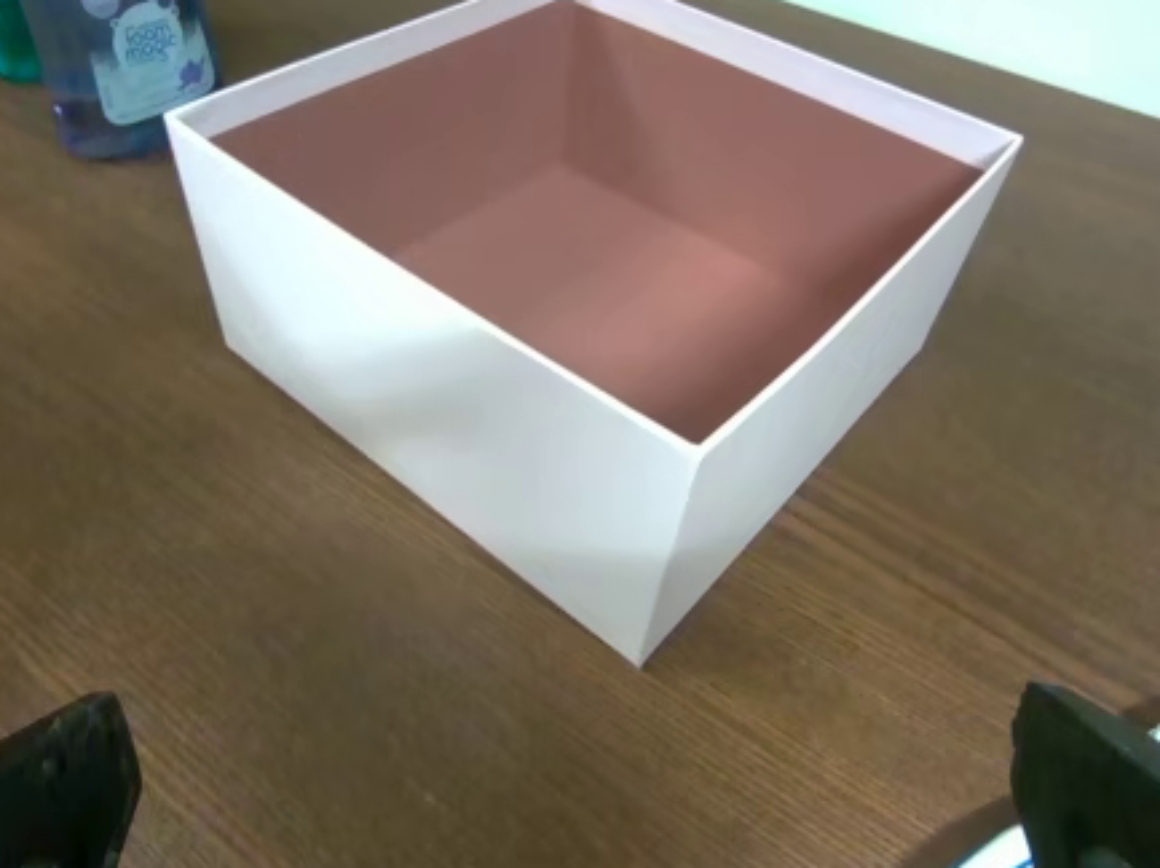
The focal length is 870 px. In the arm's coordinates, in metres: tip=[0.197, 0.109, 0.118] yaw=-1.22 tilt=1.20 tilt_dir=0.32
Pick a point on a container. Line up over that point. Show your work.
Container: at (588, 229)
Spot straight below the gripper: below the image
Offset right in the image ~ 0.023 m
Offset up in the image ~ 0.291 m
Image right, in the arm's axes = (cos(yaw), sin(yaw)) = (cos(-1.22), sin(-1.22)) = (0.344, -0.939)
Image up, in the arm's axes = (-sin(yaw), cos(yaw)) = (0.939, 0.344)
Move = offset right * image right + offset up * image up = 0.023 * (0.344, -0.939) + 0.291 * (0.939, 0.344) = (0.281, 0.079) m
Goal = tip + move = (0.197, 0.109) + (0.281, 0.079) = (0.478, 0.188) m
Distance to move = sqrt(0.281**2 + 0.079**2) = 0.292 m
Already lined up (within 0.02 m)? 0.292 >= 0.02, so no
